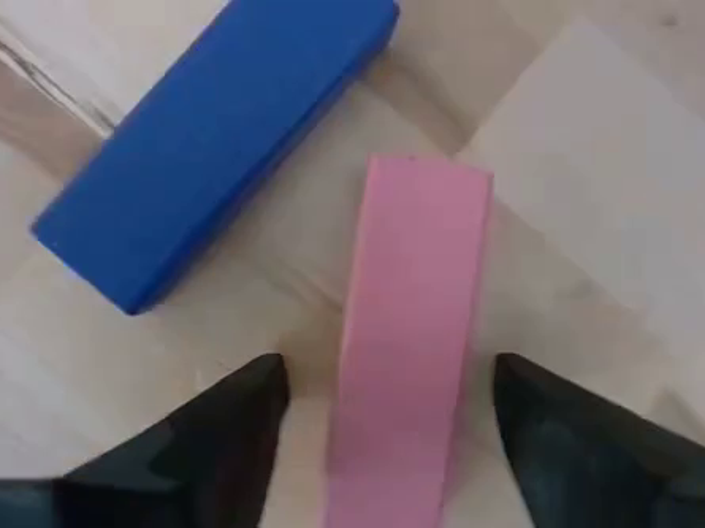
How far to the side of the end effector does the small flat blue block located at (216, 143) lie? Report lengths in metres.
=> For the small flat blue block located at (216, 143): 0.032 m to the left.
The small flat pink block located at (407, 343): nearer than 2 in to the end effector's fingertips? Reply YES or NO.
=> YES
